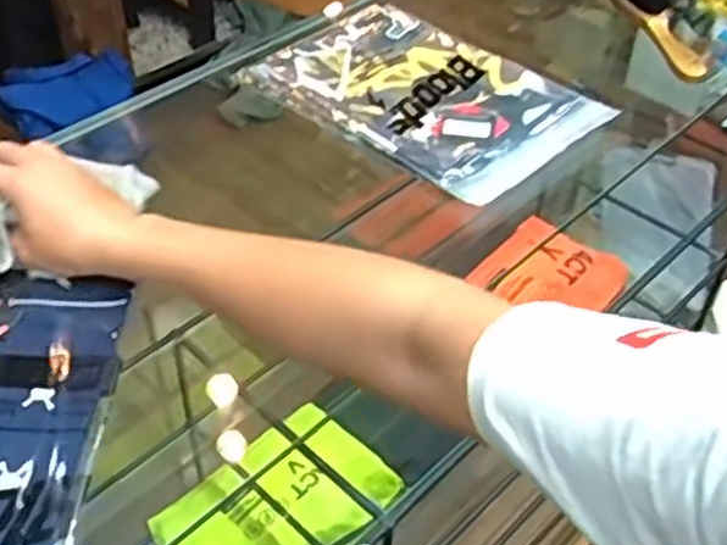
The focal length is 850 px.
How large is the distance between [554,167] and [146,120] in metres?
1.628

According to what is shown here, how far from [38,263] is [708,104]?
1226mm

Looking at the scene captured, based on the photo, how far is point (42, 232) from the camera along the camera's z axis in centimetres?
58.7

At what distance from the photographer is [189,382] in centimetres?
107.5

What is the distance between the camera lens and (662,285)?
1.697 meters

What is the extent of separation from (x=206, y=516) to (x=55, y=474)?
2.126 feet

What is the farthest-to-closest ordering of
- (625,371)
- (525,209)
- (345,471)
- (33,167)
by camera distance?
(525,209), (345,471), (33,167), (625,371)

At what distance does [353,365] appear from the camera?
19.14 inches

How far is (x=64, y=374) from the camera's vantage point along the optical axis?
55.5cm

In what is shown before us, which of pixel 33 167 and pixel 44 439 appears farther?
pixel 33 167

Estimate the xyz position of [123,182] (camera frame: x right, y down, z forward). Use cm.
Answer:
(-19.3, -7.3, 67.4)

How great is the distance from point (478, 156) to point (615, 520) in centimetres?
43.6

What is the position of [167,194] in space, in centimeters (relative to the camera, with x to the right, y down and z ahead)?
(-65.0, -25.9, 278.2)

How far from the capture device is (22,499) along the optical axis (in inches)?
19.20

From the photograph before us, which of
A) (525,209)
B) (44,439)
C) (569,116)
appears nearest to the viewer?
(44,439)

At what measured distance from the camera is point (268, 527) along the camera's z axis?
1096mm

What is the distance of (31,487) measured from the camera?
0.492m

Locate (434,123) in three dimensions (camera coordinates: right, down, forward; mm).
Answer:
(65, -137, 784)

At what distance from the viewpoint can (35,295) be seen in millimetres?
610

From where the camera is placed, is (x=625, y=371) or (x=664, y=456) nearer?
(x=664, y=456)

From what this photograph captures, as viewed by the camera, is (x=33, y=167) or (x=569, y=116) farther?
(x=569, y=116)

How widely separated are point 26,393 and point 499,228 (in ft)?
3.896

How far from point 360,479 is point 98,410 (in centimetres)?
69.4
